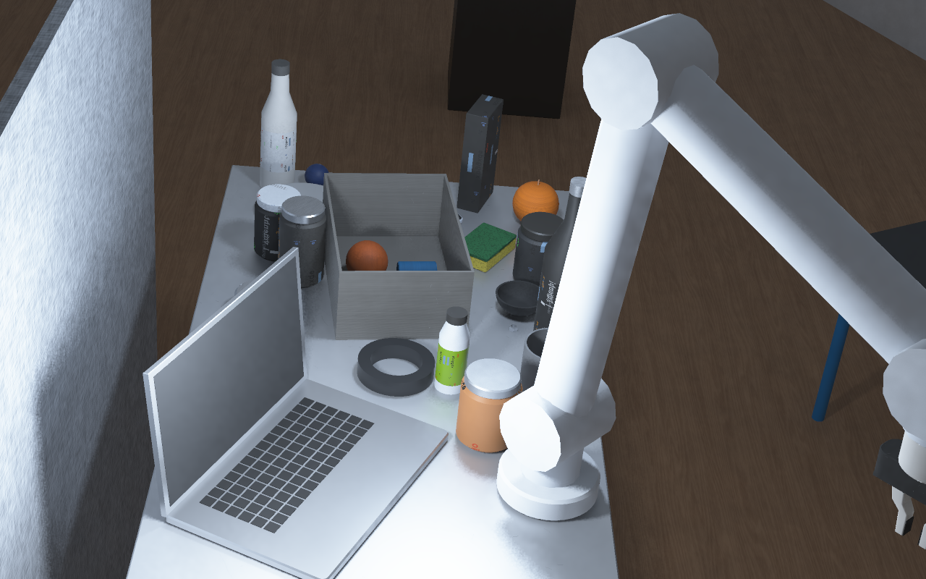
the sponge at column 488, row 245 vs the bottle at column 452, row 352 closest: bottle
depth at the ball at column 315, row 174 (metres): 2.69
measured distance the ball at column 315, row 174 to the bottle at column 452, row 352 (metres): 0.61
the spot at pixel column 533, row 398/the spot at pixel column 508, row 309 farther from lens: spot at pixel column 508, row 309
